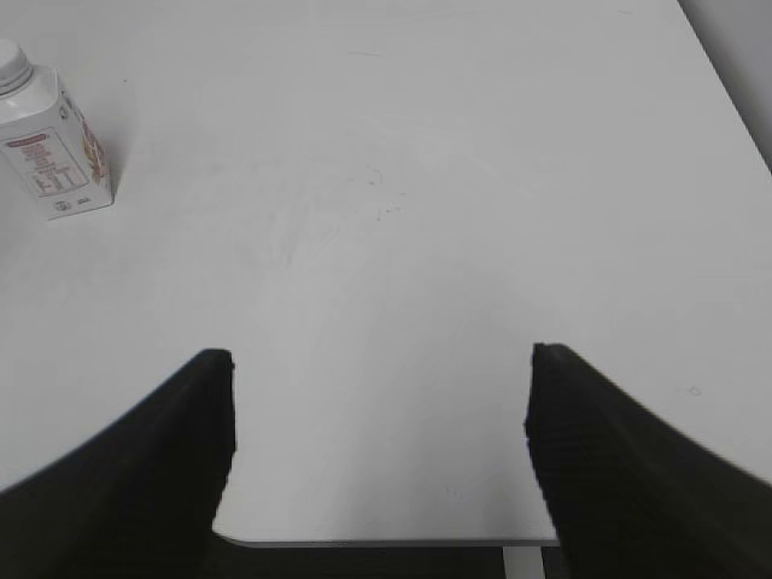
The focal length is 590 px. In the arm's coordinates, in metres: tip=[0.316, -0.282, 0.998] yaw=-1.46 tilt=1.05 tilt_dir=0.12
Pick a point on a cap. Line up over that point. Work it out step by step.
Cap: pixel (12, 66)
Going straight down, the gripper lands at: (388, 576)
Gap right in the picture ≈ -0.224 m
Gap up in the picture ≈ 0.270 m
Picture right, in the arm's axes = (cos(yaw), sin(yaw)) = (cos(-1.46), sin(-1.46)) = (0.111, -0.994)
Picture up, in the arm's axes = (-sin(yaw), cos(yaw)) = (0.994, 0.111)
Move = gap right × picture right + gap up × picture up = -0.224 × (0.111, -0.994) + 0.270 × (0.994, 0.111) = (0.244, 0.253) m
New position = tip + move = (0.316, -0.282) + (0.244, 0.253) = (0.560, -0.029) m
Length of the move = √(0.244² + 0.253²) = 0.351 m
Lined up before moving (within 0.02 m)? 0.351 ≥ 0.02, so no
